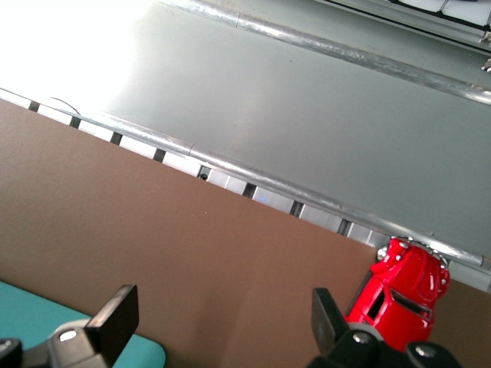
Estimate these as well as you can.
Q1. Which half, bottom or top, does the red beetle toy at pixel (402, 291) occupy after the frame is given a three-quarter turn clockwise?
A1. top

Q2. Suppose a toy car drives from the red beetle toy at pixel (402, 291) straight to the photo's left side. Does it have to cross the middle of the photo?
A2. yes

